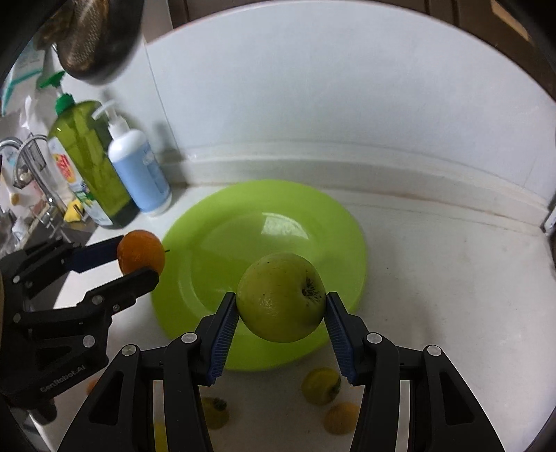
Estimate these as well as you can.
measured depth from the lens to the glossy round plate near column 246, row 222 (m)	0.25
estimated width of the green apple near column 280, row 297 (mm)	46
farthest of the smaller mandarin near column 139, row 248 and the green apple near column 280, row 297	smaller mandarin
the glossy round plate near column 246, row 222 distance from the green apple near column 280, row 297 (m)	0.17
